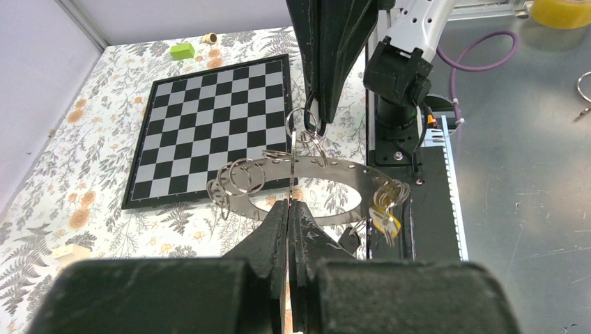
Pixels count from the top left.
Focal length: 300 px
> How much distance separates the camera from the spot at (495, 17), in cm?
about 60.8 cm
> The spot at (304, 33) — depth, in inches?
about 6.0 in
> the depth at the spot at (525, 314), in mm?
about 356 mm
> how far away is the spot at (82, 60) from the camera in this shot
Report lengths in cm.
about 79.8 cm
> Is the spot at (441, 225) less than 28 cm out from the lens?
no
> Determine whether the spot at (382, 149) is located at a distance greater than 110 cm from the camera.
no
